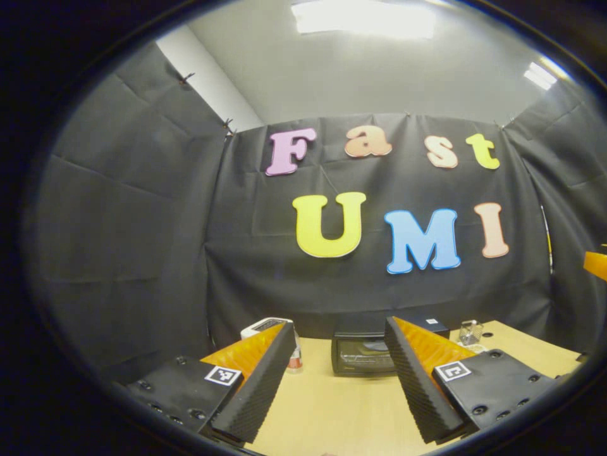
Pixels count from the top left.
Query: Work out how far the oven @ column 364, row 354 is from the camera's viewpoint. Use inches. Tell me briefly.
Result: The camera sees the oven @ column 364, row 354 at a depth of 18.4 inches.
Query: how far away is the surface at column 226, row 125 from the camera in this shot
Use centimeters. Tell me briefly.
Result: The camera sees the surface at column 226, row 125 at a depth of 130.5 centimeters.
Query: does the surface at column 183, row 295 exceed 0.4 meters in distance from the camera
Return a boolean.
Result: True
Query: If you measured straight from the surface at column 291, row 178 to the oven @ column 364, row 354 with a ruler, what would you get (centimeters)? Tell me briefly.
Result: From the surface at column 291, row 178 to the oven @ column 364, row 354 it is 99.0 centimeters.
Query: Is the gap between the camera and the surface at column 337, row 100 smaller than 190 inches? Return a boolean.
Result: True
